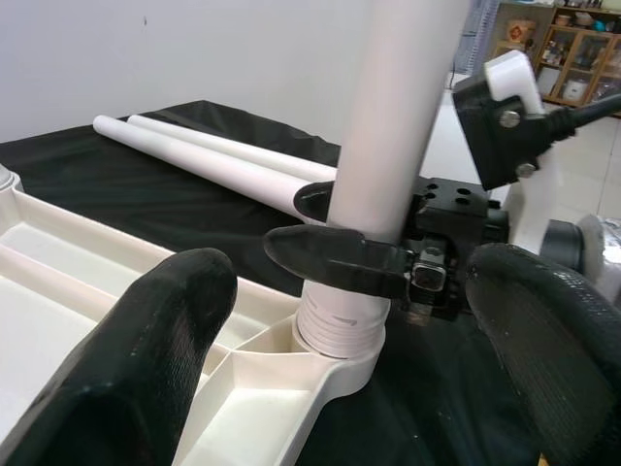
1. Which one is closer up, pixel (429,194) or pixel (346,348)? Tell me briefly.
It's pixel (429,194).
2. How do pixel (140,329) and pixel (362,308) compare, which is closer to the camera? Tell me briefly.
Pixel (140,329) is the nearer one.
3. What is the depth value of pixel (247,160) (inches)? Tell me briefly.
Around 15.9 inches.
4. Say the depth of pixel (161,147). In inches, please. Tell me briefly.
18.0 inches, roughly.
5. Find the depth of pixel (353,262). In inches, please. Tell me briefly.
It's roughly 6.5 inches from the lens.
